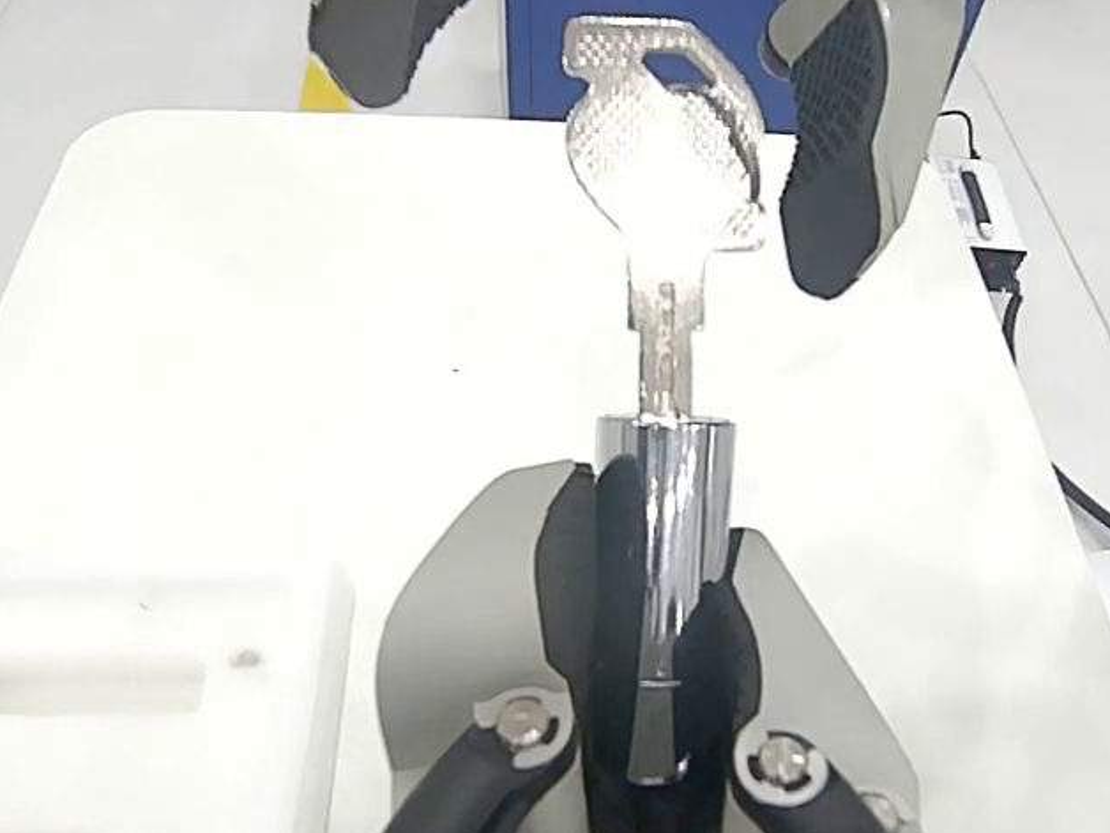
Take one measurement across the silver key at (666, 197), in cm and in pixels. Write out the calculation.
Real size ≈ 5.6 cm
Edges: (660, 20), (675, 418)
Size in the image = √((675 − 660)² + (418 − 20)²) = 398 px
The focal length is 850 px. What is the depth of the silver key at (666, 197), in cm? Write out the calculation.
Distance from the camera = focal length × real size / size in the image = 850 × 5.6 / 398 = 12.0 cm
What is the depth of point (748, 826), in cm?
8.4
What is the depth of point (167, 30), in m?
1.545
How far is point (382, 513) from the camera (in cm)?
42.6
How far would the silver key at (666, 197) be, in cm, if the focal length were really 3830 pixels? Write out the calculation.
Distance from the camera = focal length × real size / size in the image = 3830 × 5.6 / 398 = 53.9 cm
